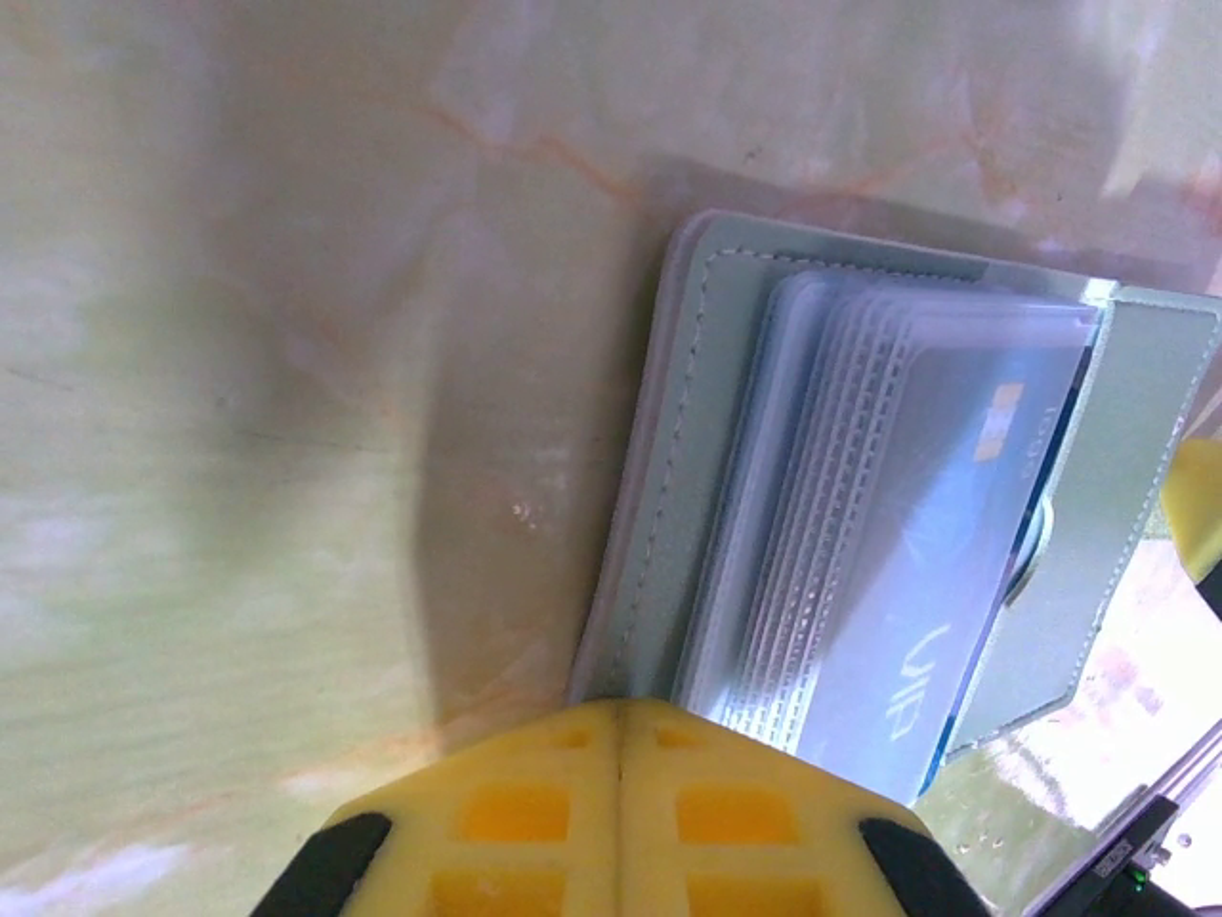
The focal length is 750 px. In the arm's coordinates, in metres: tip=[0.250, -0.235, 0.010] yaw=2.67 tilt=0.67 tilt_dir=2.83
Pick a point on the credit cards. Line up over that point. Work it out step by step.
Credit cards: at (936, 499)
Going straight down, the gripper lands at: (619, 692)
Error right in the image ≈ 0.039 m
Error up in the image ≈ 0.022 m
Image right, in the arm's axes = (cos(yaw), sin(yaw)) = (cos(2.67), sin(2.67)) = (-0.891, 0.454)
Image up, in the arm's axes = (-sin(yaw), cos(yaw)) = (-0.454, -0.891)
Move = error right × image right + error up × image up = 0.039 × (-0.891, 0.454) + 0.022 × (-0.454, -0.891) = (-0.045, -0.002) m
Goal = tip + move = (0.250, -0.235) + (-0.045, -0.002) = (0.205, -0.237) m
Length of the move = √((-0.045)² + (-0.002)²) = 0.045 m
Lined up before the move (within 0.02 m)? 0.045 ≥ 0.02, so no
